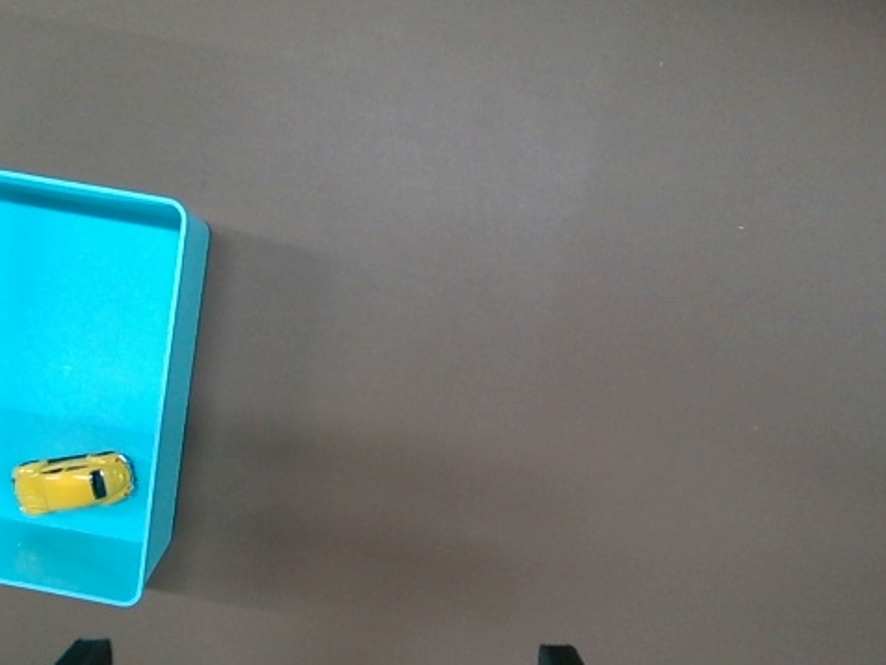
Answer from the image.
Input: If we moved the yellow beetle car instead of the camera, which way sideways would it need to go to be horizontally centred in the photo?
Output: right
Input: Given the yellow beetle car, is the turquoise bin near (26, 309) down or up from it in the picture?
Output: up
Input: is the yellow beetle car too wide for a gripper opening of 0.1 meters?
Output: no
